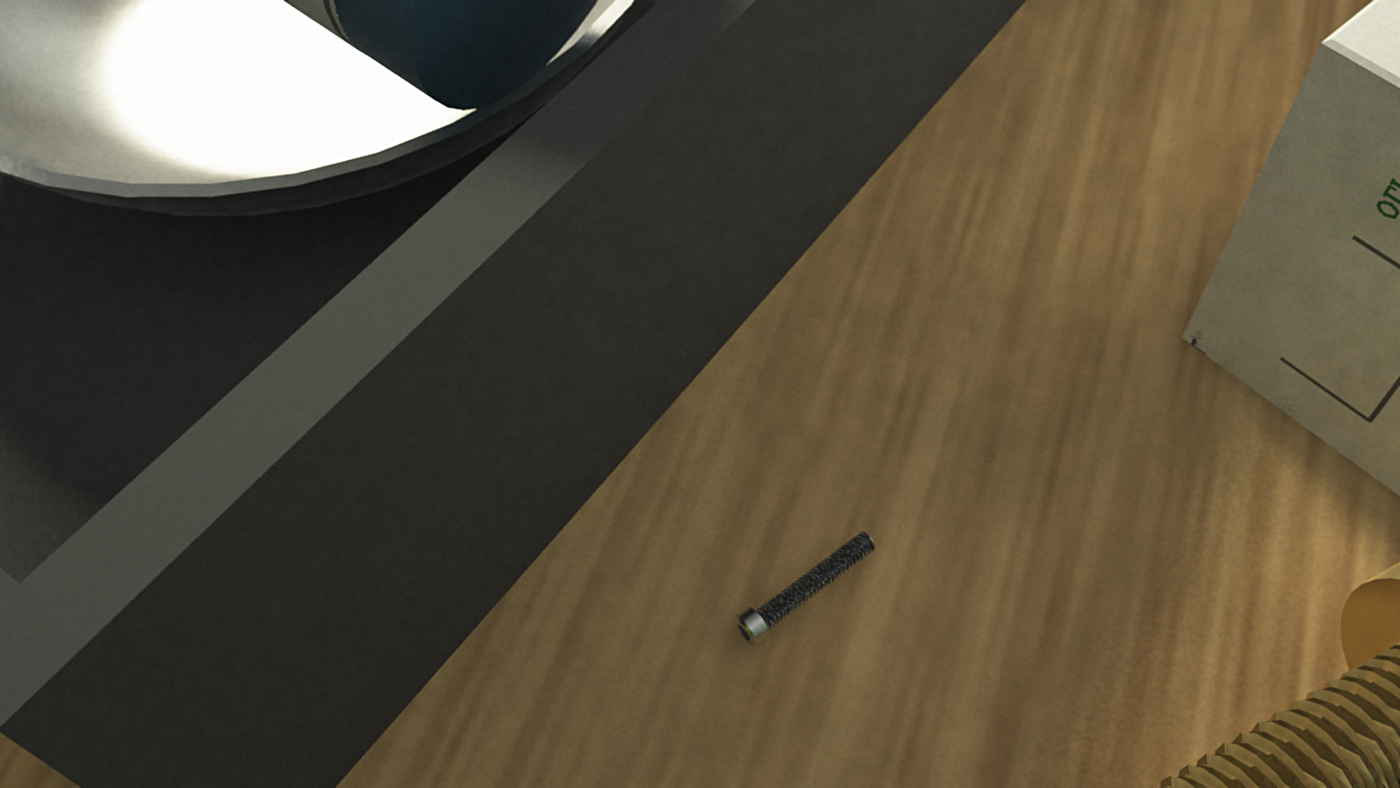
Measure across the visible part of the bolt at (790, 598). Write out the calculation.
Physical size ≈ 2.8 cm
Edge pixels: (741, 635), (871, 538)
Size in the image = √((871 − 741)² + (635 − 538)²) = 162 px
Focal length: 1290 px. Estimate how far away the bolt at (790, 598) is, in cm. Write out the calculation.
Depth = focal length × physical size ÷ size in the image = 1290 × 2.8 ÷ 162 = 22.3 cm
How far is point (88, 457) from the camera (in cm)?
23.5
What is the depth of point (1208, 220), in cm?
26.0
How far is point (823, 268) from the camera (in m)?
0.257
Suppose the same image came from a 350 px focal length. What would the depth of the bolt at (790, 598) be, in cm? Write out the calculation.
Depth = focal length × physical size ÷ size in the image = 350 × 2.8 ÷ 162 = 6.0 cm
